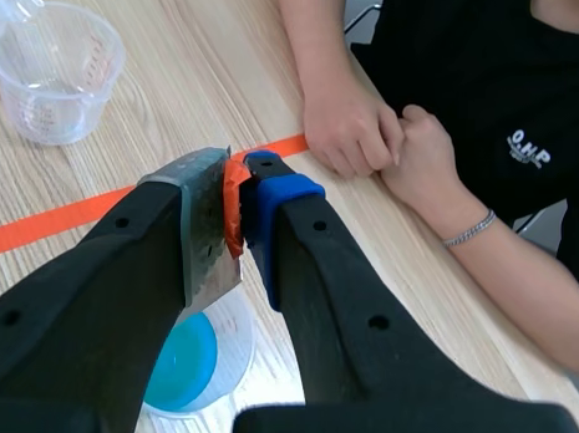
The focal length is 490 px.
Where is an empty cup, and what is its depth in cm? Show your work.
Location: (55, 67)
Edge pixels: (10, 124), (61, 2)
Span in the image = sqrt((61 - 10)^2 + (124 - 2)^2) = 132 px
True span: about 10.4 cm
Depth = focal length * true span / span in the image = 490 * 10.4 / 132 = 38.6 cm
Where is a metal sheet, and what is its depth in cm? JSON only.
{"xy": [203, 225], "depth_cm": 11.3}
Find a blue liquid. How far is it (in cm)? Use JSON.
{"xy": [184, 361], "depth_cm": 35.4}
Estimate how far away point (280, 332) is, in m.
0.417
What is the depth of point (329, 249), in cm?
8.3
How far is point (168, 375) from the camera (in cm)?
34.8
